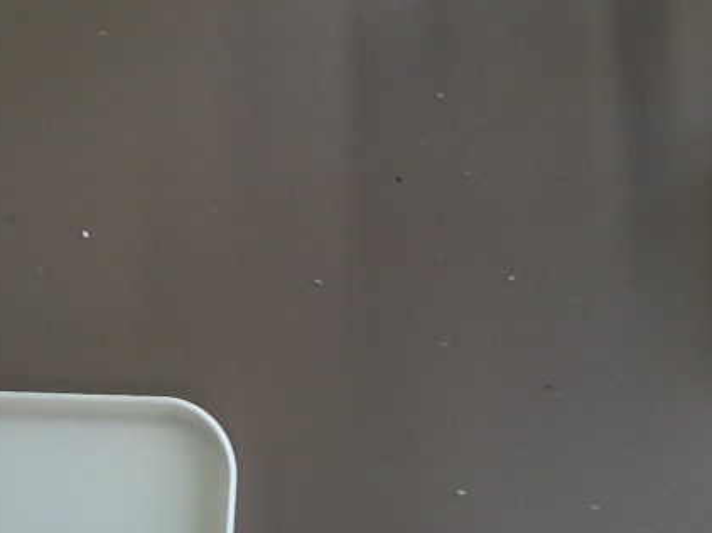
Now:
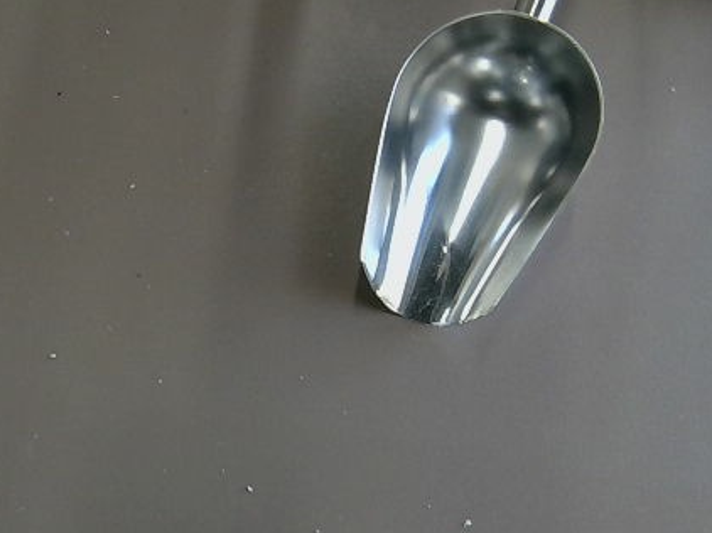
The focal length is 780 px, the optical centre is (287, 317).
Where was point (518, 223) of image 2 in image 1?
out of view
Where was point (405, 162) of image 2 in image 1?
out of view
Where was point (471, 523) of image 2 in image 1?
out of view
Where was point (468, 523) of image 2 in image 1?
out of view
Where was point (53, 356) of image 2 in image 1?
[462, 494]
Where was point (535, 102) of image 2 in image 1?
out of view
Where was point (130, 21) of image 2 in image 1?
[463, 78]
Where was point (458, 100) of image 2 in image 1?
out of view
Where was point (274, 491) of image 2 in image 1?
out of view
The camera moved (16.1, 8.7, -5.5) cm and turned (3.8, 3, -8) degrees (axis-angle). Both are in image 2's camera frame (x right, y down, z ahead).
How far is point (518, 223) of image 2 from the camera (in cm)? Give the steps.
Same point in image 1: out of view, so can't triangulate
Estimated depth ≈ 36.8 cm
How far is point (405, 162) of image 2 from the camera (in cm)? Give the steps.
Same point in image 1: out of view, so can't triangulate
Estimated depth ≈ 37.2 cm
